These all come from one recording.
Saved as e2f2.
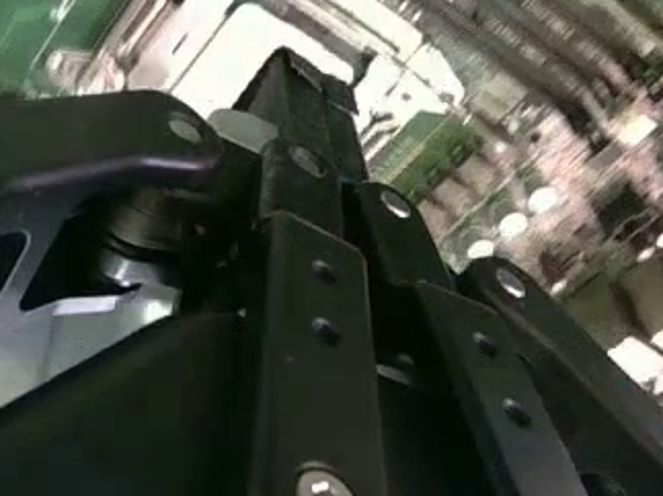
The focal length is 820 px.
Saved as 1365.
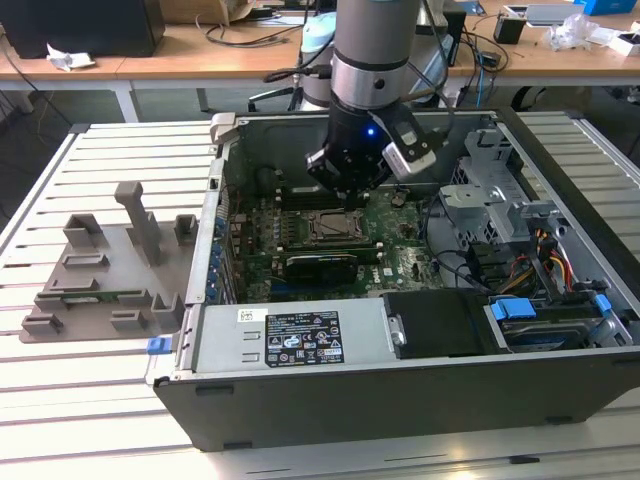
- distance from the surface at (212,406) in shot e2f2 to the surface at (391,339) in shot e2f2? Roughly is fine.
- That's roughly 0.03 meters.
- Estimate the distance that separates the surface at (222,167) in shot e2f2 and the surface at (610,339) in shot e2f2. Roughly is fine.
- The distance is about 0.19 meters.
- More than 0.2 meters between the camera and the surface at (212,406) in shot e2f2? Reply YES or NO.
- NO
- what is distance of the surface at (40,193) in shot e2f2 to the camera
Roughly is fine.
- Maybe 0.09 meters.
